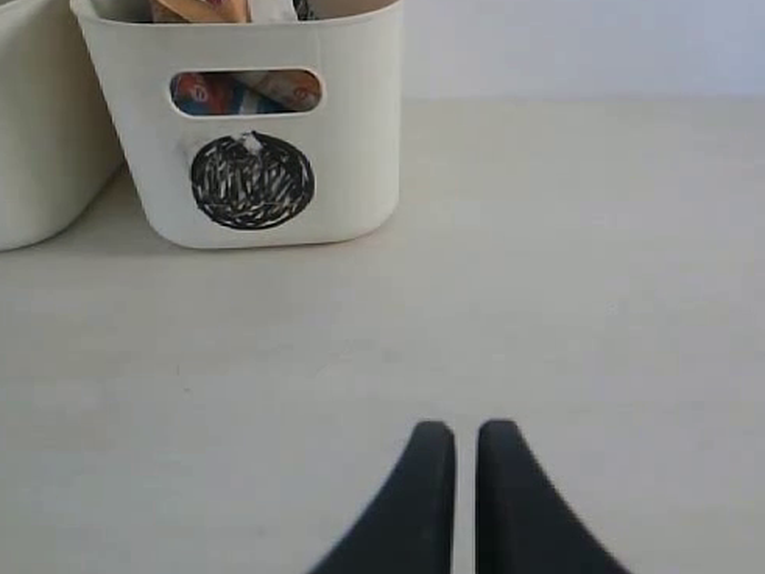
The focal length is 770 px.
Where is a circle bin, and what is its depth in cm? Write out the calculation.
Pixel: (332, 153)
Edges: (103, 87), (401, 87)
Size in pixels = 401 - 103 = 298 px
True size ≈ 15.9 cm
Depth = focal length × true size / size in pixels = 770 × 15.9 / 298 = 41.1 cm
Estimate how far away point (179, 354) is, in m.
0.397
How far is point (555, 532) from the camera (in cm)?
8.4
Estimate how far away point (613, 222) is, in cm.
51.2
